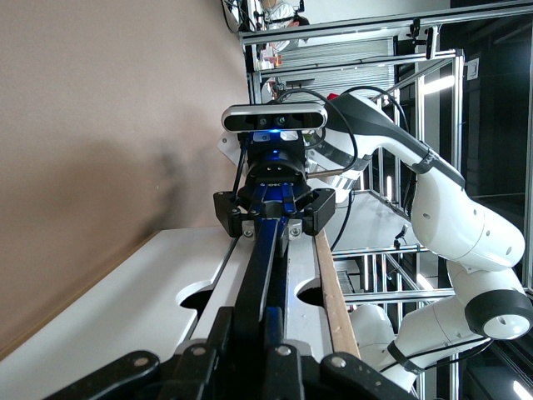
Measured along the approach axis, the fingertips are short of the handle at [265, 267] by 0.020 metres.
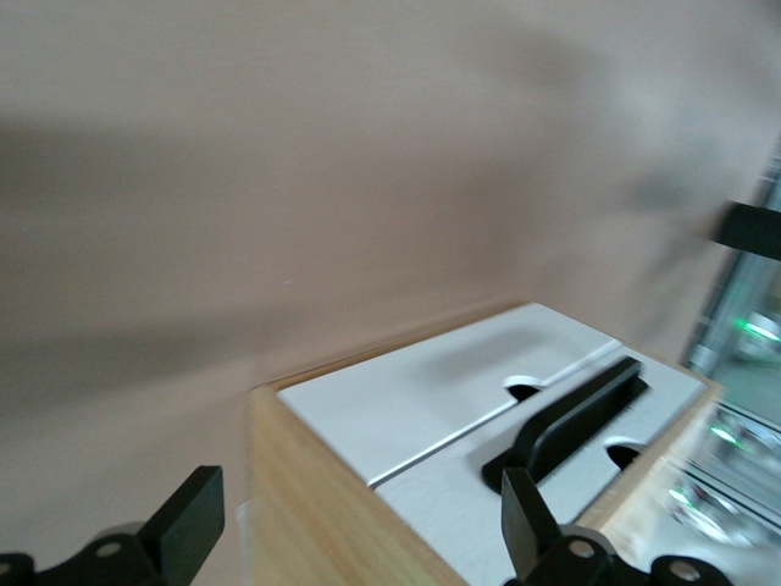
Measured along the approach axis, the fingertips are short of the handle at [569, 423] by 0.123 metres.
